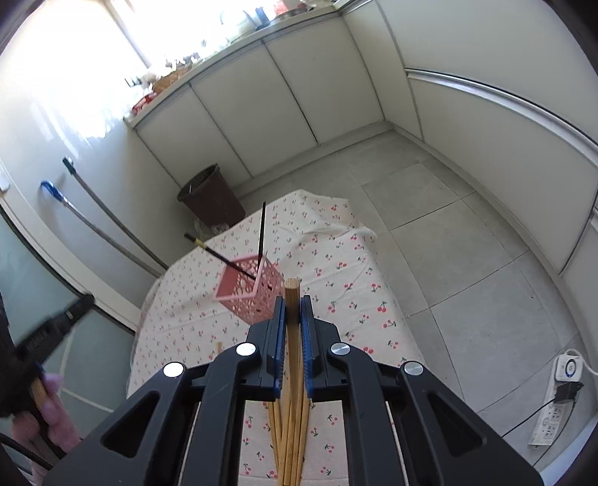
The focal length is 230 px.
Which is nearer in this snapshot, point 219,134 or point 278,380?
point 278,380

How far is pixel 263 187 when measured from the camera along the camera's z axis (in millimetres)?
1325

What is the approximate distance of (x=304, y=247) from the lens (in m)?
0.45

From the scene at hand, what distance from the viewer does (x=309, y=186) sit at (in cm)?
112.0

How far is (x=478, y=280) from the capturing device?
1.563 feet

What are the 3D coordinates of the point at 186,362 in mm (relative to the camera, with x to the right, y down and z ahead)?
(-223, 236, 383)

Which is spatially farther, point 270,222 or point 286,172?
point 286,172

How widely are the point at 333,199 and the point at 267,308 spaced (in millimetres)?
343

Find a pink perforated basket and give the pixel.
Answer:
(249, 289)

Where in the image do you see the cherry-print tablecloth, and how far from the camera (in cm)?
(336, 268), 38.7 cm

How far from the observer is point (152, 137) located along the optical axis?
3.252 ft

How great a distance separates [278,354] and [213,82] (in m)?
1.20

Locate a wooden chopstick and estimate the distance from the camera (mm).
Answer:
(292,304), 117 mm

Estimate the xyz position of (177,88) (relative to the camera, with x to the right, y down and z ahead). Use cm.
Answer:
(-58.1, -75.7, 84.1)

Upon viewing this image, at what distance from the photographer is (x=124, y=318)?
51.6cm

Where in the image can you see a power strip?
(556, 409)

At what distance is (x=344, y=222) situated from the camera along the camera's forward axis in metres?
0.52

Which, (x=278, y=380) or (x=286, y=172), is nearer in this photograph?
(x=278, y=380)

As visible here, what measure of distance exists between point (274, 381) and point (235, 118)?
3.957ft

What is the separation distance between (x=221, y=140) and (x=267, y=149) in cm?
24.8

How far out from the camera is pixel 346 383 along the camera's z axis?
0.215 ft
